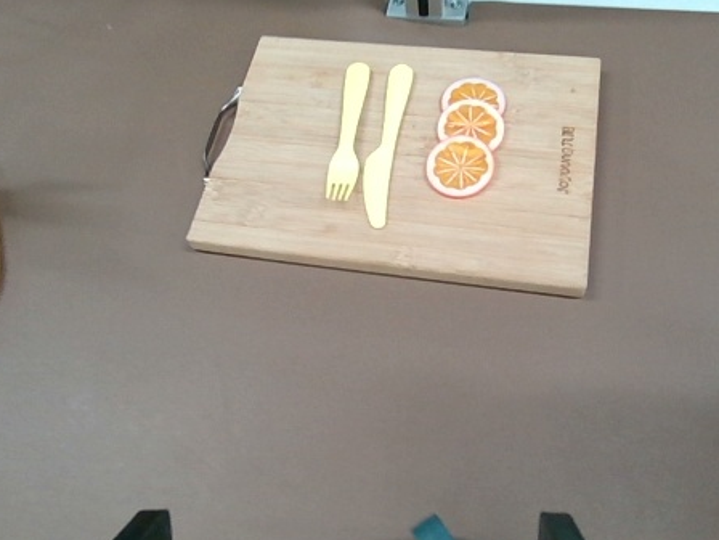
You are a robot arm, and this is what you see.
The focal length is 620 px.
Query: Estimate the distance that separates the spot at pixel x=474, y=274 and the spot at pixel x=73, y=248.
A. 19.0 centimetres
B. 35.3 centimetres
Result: B.
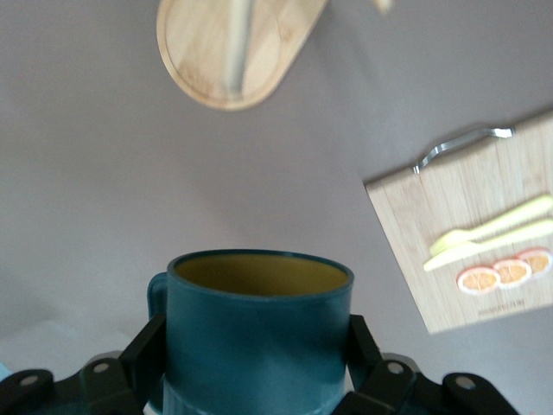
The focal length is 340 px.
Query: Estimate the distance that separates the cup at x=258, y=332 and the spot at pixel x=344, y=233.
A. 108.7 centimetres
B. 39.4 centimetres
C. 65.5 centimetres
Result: B.
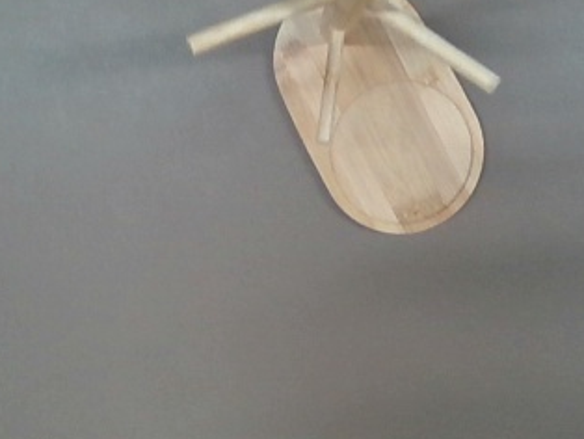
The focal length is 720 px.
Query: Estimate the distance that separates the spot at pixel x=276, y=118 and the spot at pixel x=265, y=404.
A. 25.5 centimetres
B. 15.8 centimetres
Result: A.
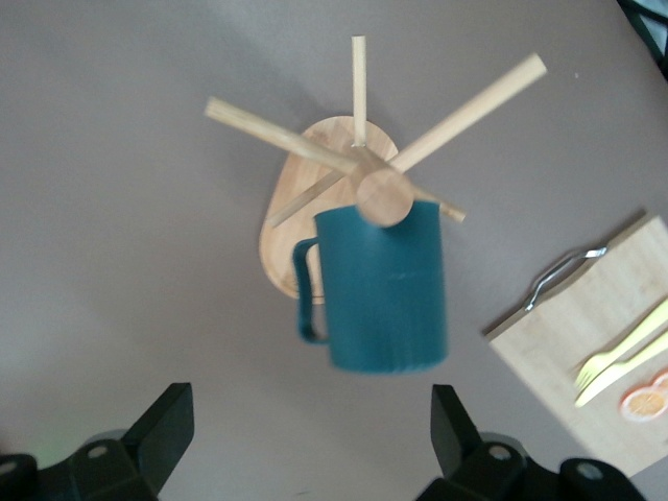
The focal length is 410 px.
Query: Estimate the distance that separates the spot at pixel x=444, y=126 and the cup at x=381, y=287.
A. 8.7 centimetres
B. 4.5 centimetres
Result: A.
